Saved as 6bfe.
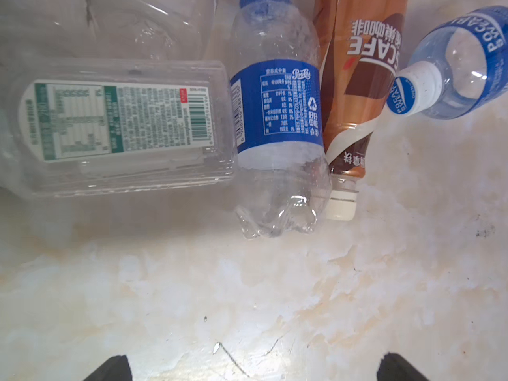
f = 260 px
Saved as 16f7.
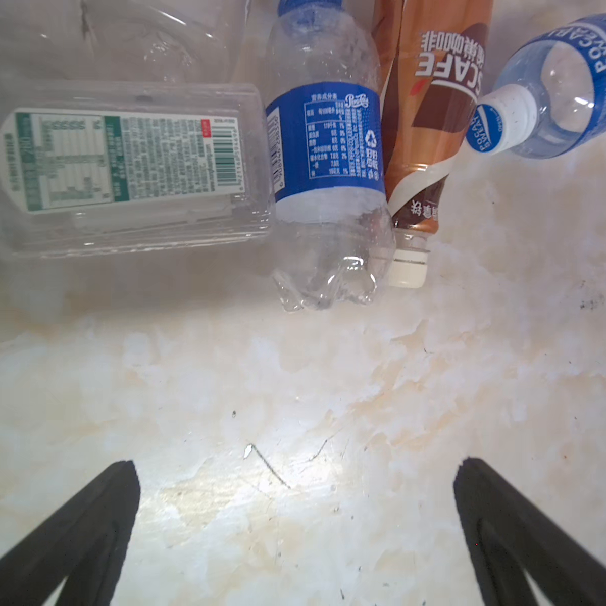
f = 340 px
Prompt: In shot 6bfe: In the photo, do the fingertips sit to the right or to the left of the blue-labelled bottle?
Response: left

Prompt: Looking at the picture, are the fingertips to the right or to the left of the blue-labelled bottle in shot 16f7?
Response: left

